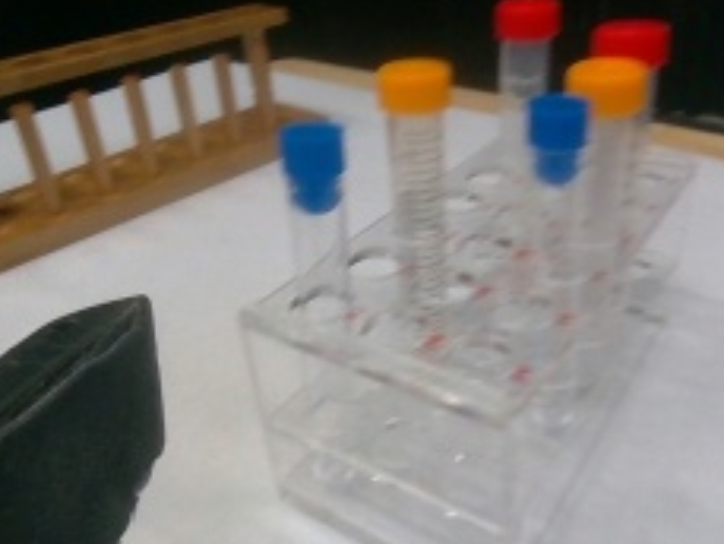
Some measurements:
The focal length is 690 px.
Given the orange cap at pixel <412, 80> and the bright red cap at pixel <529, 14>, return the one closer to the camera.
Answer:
the orange cap
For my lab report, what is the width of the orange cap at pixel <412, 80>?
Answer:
0.02 m
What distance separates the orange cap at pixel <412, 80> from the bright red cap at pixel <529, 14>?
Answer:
0.07 m
